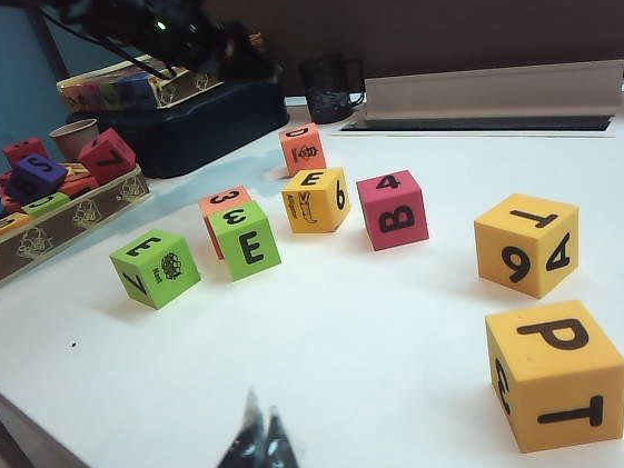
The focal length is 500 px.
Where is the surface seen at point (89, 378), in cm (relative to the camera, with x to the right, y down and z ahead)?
(-17.3, 11.2, 39.6)

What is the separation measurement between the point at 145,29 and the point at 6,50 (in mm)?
1890

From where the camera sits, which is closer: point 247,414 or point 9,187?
point 247,414

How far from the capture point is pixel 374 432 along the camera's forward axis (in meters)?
0.290

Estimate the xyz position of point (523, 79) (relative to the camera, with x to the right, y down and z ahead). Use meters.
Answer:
(0.282, -0.207, 0.677)

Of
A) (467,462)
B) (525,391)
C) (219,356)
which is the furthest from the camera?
(219,356)

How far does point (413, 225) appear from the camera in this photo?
450 mm

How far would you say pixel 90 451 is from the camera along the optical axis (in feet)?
1.075

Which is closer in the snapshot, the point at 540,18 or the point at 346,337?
the point at 346,337

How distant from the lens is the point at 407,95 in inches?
31.15

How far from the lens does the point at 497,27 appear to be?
69.9 cm

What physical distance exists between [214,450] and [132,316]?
0.639 feet

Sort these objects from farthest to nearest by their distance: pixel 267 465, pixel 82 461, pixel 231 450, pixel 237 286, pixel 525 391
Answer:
pixel 237 286, pixel 82 461, pixel 231 450, pixel 525 391, pixel 267 465

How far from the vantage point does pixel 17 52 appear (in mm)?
2028

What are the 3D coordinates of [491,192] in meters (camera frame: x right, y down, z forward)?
(0.179, -0.041, 0.506)

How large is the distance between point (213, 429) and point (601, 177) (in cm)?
41.3

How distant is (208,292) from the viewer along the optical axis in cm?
46.4

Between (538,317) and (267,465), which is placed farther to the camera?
(538,317)

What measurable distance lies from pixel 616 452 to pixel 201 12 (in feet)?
1.684

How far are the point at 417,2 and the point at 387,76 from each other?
12.4cm

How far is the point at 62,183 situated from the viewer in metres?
0.697

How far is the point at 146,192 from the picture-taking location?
730mm

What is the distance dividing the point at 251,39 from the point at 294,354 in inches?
28.56
